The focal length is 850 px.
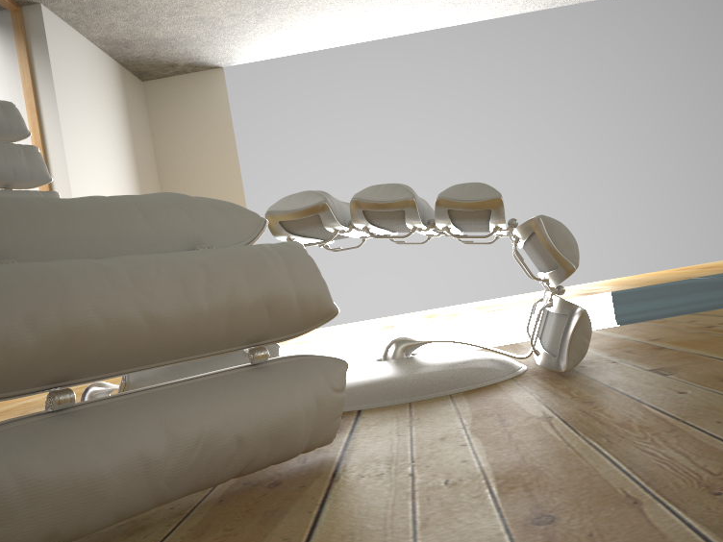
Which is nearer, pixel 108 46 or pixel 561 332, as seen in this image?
pixel 561 332

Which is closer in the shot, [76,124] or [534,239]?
[534,239]

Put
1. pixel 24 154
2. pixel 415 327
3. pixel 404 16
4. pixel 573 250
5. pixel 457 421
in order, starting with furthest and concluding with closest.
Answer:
pixel 404 16 > pixel 415 327 > pixel 24 154 > pixel 573 250 > pixel 457 421

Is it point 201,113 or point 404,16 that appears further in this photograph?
point 201,113

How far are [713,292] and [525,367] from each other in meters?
1.76

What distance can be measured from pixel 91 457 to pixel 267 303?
0.98 ft

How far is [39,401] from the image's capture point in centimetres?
368

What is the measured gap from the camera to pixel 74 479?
82cm

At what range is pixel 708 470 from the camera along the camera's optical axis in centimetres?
76

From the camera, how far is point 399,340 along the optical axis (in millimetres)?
1828

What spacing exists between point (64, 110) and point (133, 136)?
1433 millimetres

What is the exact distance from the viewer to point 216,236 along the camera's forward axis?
1176 millimetres

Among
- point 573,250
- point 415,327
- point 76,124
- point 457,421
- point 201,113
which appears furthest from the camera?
point 201,113

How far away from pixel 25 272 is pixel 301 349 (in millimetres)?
3497

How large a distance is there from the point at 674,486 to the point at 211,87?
7358mm

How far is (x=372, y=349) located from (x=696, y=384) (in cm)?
216

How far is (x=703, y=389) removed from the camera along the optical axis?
118 centimetres

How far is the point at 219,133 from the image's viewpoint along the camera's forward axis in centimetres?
766

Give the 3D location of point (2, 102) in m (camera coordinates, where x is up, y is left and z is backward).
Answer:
(0.50, 1.06, -2.53)

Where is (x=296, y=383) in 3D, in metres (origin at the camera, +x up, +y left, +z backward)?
(-0.14, 0.08, -1.09)

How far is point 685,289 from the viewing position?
3.78 metres

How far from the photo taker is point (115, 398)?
929mm

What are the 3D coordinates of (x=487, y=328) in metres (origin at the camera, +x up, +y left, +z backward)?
(-0.23, -0.51, -3.43)
